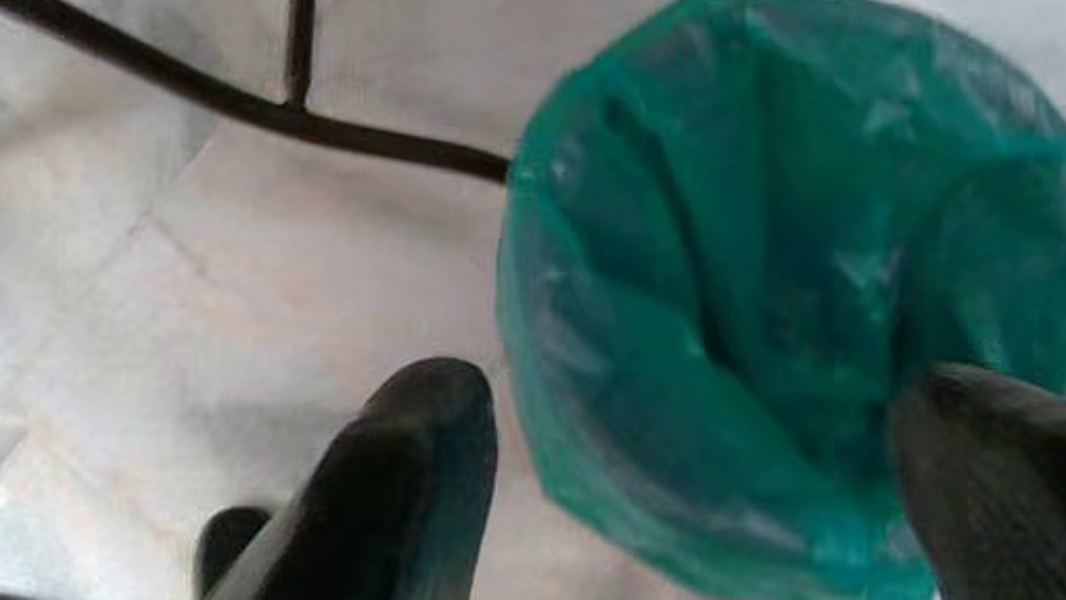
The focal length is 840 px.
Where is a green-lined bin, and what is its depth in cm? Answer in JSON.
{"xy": [797, 295], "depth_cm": 58.2}
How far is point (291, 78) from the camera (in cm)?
56.9
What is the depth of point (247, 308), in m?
0.68
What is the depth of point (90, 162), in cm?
71.6
